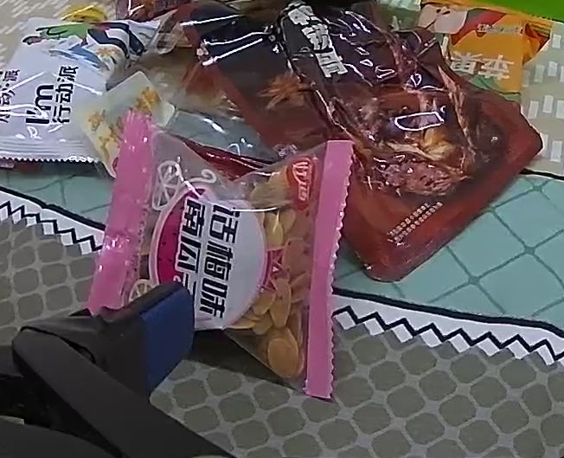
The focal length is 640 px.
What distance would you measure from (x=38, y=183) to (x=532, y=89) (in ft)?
0.796

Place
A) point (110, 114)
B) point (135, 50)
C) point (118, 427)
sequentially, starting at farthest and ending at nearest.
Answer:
point (135, 50) > point (110, 114) > point (118, 427)

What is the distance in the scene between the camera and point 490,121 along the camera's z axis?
0.263 metres

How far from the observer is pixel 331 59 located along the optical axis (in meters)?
0.262

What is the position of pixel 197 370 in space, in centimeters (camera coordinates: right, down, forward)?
(-2.8, 4.6, 20.8)

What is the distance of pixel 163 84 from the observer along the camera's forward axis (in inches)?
12.48

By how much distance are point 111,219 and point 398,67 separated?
0.133 meters

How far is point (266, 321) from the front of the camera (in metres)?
0.192

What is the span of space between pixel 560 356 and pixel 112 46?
238 mm

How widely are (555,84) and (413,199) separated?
127mm

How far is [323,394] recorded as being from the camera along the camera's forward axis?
19.5 cm

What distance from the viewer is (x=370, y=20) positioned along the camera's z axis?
0.905 ft

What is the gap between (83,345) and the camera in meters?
0.093

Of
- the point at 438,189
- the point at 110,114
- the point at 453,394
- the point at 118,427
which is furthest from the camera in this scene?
the point at 110,114

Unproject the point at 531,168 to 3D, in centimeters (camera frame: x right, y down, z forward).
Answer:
(10.6, -2.5, 26.2)

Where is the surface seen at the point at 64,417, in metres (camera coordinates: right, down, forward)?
(-0.028, 0.025, 0.078)

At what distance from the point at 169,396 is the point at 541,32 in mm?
236

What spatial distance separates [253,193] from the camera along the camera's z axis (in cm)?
19.5

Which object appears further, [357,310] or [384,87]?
[384,87]

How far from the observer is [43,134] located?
0.897 ft

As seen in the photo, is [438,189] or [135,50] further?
[135,50]

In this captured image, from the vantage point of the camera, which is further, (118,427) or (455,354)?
(455,354)
